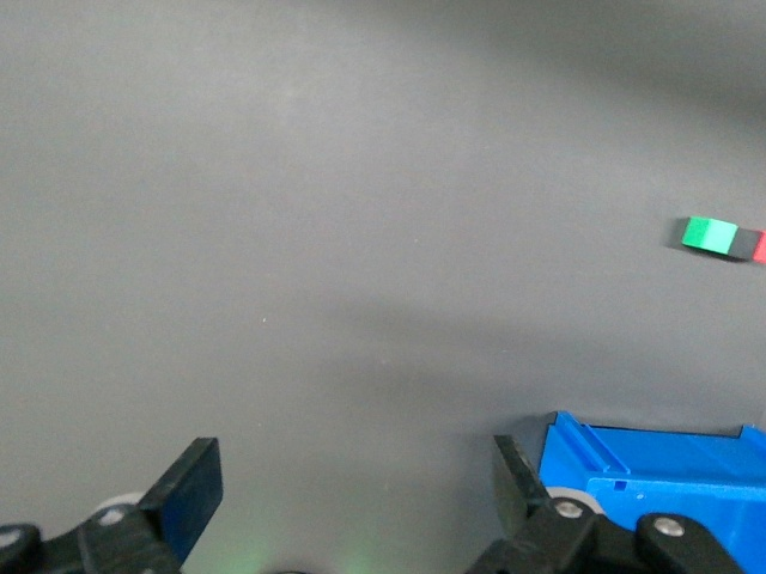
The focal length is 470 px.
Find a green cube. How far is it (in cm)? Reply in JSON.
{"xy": [706, 233], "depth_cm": 54.8}
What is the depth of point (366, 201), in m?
0.545
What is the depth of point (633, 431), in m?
0.628
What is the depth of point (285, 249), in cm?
55.5
